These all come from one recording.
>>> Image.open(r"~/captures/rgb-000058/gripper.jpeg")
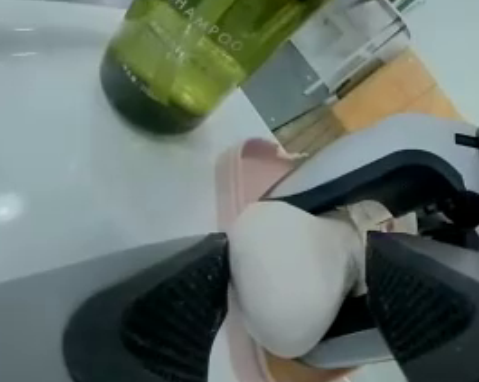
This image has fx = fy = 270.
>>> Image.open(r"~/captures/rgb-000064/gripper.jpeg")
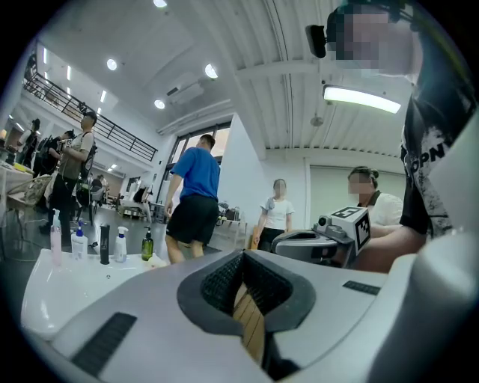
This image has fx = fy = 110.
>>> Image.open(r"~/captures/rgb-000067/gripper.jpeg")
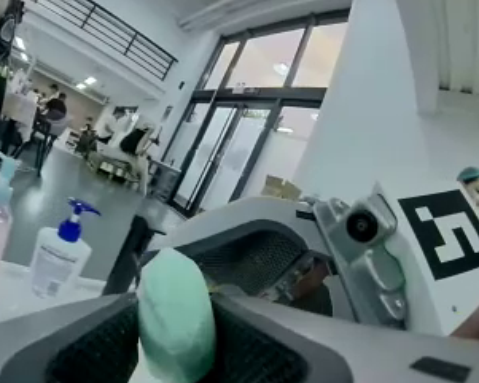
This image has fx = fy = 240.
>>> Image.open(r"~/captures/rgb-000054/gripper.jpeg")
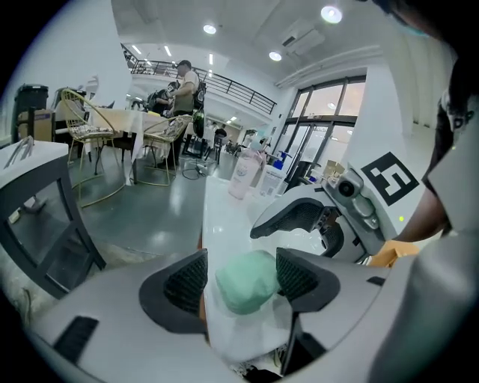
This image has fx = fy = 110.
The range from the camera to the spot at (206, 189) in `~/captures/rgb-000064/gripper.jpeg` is 92 cm.
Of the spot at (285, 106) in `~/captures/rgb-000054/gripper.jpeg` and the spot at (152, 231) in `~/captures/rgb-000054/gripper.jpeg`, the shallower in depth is the spot at (152, 231) in `~/captures/rgb-000054/gripper.jpeg`.
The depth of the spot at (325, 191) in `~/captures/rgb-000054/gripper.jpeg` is 13 cm.
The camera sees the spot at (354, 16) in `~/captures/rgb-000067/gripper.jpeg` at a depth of 303 cm.
